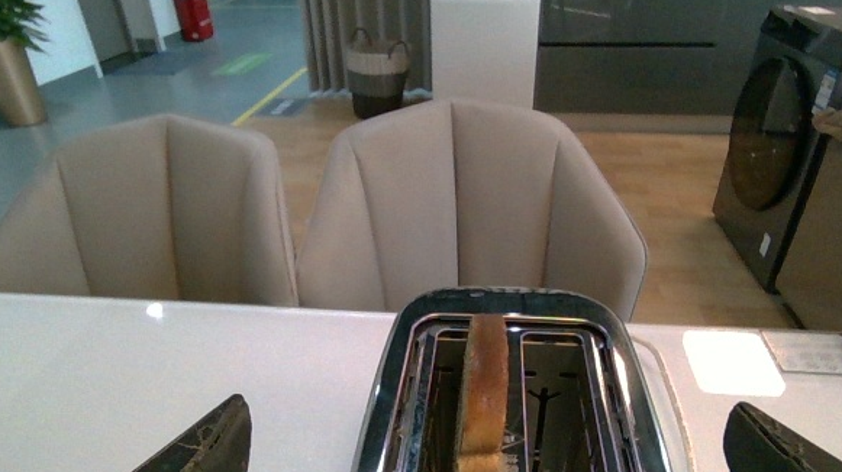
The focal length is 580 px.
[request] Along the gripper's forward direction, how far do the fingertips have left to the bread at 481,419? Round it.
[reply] 0.12 meters
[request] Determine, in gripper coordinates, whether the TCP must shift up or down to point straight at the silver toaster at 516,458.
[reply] down
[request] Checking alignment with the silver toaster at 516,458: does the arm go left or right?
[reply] right
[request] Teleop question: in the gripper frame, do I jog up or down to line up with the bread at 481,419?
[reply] down
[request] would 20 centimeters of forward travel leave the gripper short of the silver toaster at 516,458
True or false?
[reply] false
